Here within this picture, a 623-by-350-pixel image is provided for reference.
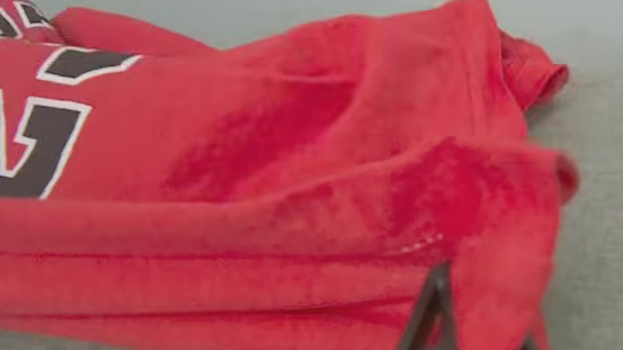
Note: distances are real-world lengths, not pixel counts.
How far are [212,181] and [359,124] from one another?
4.9cm

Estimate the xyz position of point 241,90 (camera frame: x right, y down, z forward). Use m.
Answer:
(-0.021, -0.026, 0.192)

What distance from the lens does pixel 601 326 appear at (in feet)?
0.429

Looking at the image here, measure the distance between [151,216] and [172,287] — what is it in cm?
2.0

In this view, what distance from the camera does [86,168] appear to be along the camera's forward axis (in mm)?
199

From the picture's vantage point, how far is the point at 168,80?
0.207m

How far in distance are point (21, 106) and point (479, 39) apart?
0.158 m

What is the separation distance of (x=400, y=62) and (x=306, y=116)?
34mm

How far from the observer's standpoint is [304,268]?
147mm

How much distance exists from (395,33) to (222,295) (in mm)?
97

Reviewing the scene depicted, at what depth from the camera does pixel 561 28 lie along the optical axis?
32.6cm

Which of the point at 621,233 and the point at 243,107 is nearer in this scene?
the point at 621,233

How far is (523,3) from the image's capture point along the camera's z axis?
324 millimetres

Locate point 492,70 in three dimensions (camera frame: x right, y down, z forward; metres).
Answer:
(0.055, -0.033, 0.168)

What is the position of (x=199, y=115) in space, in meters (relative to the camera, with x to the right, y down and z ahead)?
(-0.033, -0.018, 0.193)

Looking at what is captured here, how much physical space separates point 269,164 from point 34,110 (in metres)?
0.089

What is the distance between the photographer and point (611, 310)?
0.134 meters

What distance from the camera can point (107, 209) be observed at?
0.175 metres

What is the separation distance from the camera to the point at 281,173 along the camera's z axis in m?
0.177
